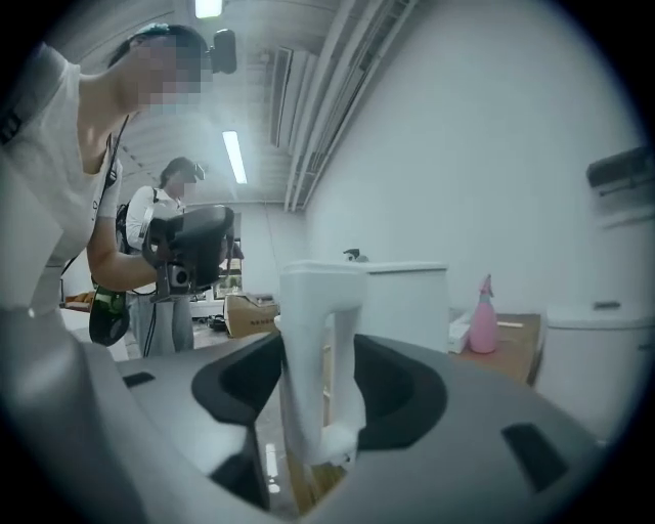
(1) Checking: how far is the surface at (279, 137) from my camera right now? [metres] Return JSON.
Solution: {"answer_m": 1.57}
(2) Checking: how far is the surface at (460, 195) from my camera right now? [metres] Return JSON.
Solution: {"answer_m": 0.54}
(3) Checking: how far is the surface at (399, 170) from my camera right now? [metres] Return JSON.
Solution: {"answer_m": 0.87}
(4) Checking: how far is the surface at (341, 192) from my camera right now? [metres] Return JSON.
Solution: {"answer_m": 1.70}
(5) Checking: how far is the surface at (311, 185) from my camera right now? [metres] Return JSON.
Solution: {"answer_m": 2.81}
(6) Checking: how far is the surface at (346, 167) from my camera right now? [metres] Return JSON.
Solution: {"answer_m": 1.53}
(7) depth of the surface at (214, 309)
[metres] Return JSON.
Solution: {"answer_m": 2.79}
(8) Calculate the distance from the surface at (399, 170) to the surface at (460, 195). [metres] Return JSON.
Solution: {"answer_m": 0.46}
